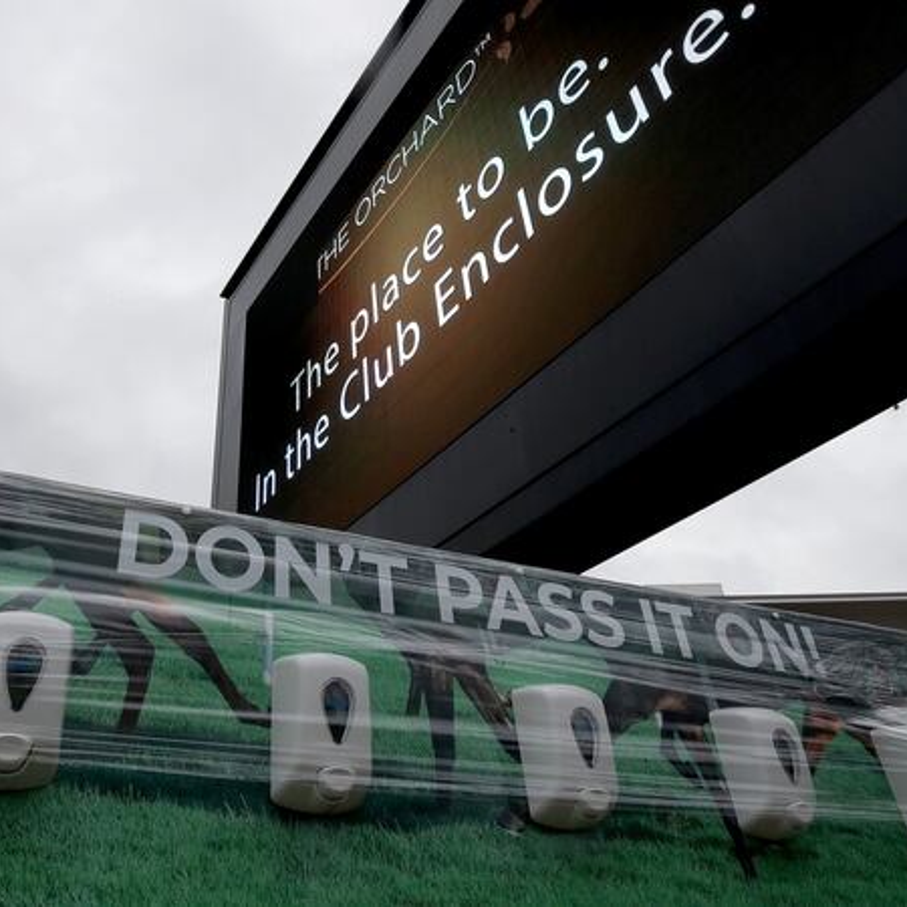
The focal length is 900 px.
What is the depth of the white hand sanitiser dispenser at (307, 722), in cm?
141.3
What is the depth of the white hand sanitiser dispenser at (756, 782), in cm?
172.4
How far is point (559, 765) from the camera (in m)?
1.562
